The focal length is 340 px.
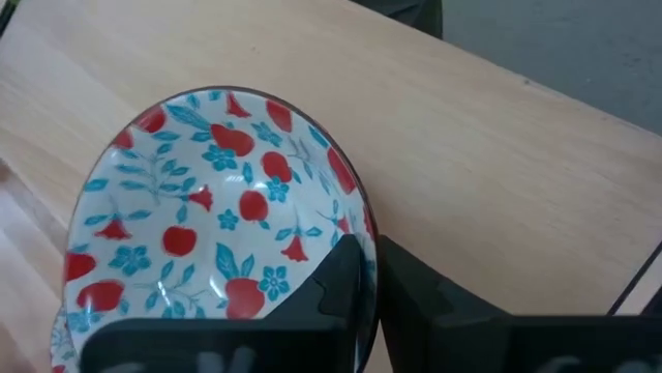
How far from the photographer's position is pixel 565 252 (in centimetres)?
11.9

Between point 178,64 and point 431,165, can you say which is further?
point 178,64

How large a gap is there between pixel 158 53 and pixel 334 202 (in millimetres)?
156

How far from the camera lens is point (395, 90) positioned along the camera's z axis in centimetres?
14.6

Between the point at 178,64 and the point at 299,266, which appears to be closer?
the point at 299,266

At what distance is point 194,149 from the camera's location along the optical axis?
0.424 ft

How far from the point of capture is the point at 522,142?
12.8 centimetres

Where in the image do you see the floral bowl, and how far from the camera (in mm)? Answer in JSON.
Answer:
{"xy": [207, 238], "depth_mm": 139}

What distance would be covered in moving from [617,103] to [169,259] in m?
1.301

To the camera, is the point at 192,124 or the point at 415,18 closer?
the point at 192,124

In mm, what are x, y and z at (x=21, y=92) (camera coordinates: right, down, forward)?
(-220, -68, 235)

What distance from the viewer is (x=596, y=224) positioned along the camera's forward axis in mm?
118

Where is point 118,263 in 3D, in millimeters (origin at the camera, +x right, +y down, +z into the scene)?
(-84, 29, 130)

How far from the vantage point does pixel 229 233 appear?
137 millimetres

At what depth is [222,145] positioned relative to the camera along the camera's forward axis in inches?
5.02

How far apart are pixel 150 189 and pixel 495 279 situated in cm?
13.9

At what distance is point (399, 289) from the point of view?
0.075 m

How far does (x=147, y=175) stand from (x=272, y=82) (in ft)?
0.242
